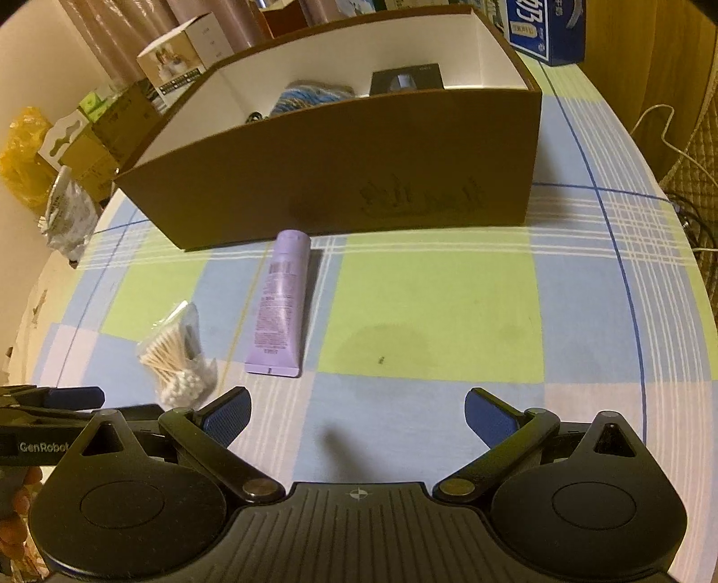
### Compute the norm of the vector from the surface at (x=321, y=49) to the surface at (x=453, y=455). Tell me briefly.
Roughly 17.0 inches in a straight line.

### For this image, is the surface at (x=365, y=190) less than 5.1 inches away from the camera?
No.

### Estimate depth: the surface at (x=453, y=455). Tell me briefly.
The depth is 6.8 inches.

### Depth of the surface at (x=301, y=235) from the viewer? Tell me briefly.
Depth: 9.9 inches.

